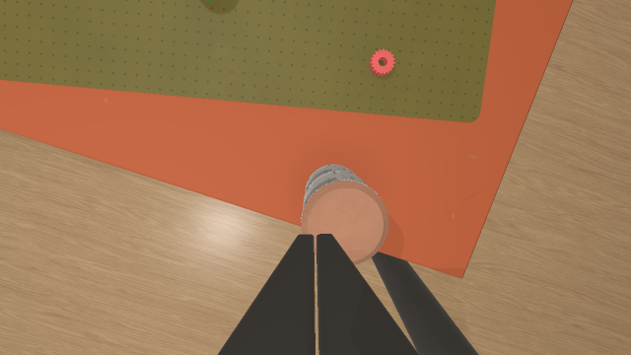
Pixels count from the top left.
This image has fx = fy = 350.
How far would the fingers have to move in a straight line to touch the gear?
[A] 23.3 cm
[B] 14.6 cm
[A] 23.3 cm
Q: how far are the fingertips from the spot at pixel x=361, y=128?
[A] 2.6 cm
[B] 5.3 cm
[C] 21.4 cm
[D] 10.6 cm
[C] 21.4 cm
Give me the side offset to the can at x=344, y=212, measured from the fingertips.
1.8 cm to the right.
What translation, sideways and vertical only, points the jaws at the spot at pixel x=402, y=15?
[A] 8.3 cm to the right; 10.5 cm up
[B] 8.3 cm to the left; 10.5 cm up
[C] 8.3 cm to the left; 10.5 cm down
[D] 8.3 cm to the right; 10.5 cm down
[A] 8.3 cm to the right; 10.5 cm up
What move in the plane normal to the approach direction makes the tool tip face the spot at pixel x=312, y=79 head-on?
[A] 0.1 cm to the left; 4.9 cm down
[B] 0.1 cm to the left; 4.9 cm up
[B] 0.1 cm to the left; 4.9 cm up
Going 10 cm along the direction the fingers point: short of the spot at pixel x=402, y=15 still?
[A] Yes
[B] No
[A] Yes
